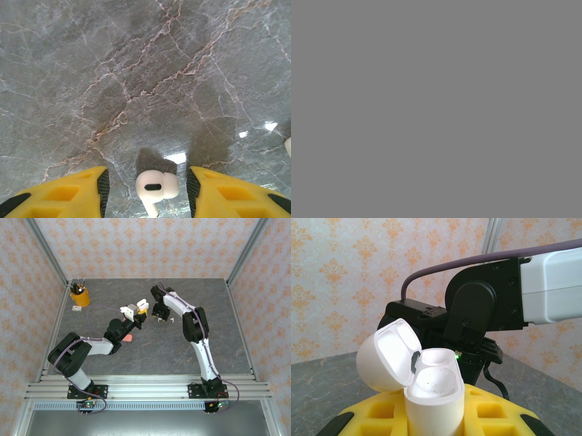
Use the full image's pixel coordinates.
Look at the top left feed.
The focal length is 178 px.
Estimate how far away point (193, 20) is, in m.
0.067
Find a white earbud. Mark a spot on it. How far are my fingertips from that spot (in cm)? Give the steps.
Where the fingertips would meet: at (148, 174), depth ~ 9.3 cm
White earbud: at (157, 185), depth ~ 8.4 cm
Forward = object depth - fingertip depth = 8.4 - 9.3 = -0.9 cm
Right of the fingertips ~ 0.4 cm
Down from the fingertips ~ 0.2 cm
Total distance = sqrt(forward**2 + right**2 + down**2) = sqrt((-0.9)**2 + 0.4**2 + 0.2**2) = 1.0 cm
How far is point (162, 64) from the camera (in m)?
0.074
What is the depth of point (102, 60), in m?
0.076
